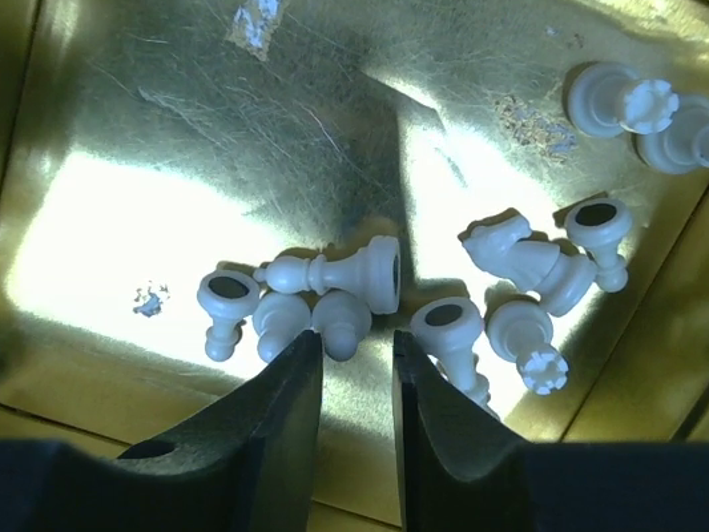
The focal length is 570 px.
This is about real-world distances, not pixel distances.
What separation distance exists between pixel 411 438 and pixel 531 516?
2.31 inches

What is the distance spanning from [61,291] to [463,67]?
0.12m

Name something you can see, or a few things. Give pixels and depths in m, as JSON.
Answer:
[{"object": "gold tin", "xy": [153, 113], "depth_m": 0.142}]

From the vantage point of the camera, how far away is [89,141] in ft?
0.47

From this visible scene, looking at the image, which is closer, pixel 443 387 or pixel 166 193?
pixel 443 387

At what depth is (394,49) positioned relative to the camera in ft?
0.45

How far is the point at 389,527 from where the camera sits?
0.18 metres

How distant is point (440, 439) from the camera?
7.6 centimetres

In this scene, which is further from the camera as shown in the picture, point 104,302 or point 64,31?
point 104,302

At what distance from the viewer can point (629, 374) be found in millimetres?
151

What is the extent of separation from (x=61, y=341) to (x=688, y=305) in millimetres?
167

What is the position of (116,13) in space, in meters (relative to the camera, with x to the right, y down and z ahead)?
(-0.055, -0.058, 0.135)

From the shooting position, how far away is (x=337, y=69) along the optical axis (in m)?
0.14

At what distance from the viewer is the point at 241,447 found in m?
0.07

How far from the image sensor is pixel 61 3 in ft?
0.44

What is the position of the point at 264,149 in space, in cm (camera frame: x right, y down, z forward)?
(-2.2, -2.9, 14.4)

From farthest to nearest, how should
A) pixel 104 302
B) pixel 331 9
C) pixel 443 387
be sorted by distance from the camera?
1. pixel 104 302
2. pixel 331 9
3. pixel 443 387

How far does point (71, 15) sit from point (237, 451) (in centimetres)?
11.5
